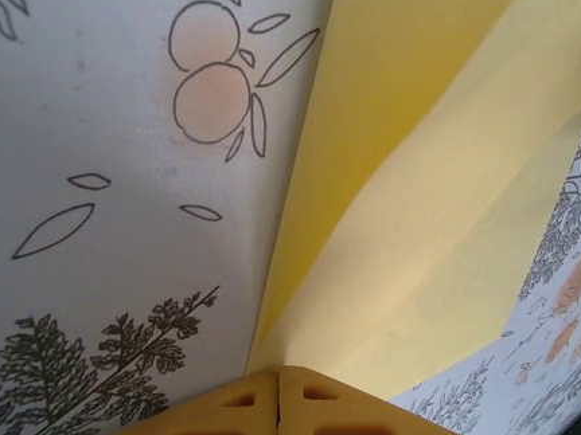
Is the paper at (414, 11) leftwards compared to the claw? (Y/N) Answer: N
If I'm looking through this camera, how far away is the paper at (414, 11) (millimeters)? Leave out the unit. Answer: 74
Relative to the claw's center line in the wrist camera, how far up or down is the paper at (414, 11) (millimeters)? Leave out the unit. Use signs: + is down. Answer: -64
